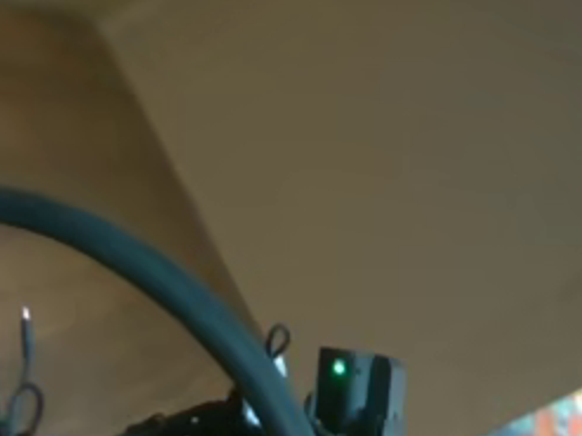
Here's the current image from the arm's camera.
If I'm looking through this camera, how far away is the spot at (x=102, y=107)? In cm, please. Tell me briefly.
The spot at (x=102, y=107) sits about 100.2 centimeters away.
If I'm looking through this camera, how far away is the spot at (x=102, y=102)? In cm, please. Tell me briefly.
The spot at (x=102, y=102) sits about 101.0 centimeters away.
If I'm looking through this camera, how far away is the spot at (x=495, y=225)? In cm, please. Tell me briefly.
The spot at (x=495, y=225) sits about 99.9 centimeters away.
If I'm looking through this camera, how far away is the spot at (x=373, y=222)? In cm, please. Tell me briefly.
The spot at (x=373, y=222) sits about 104.5 centimeters away.
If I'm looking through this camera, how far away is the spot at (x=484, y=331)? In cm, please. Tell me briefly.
The spot at (x=484, y=331) sits about 101.8 centimeters away.
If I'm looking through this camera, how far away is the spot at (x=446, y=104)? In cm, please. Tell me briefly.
The spot at (x=446, y=104) sits about 100.4 centimeters away.
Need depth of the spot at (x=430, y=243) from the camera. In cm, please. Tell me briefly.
Its depth is about 102.6 centimeters.
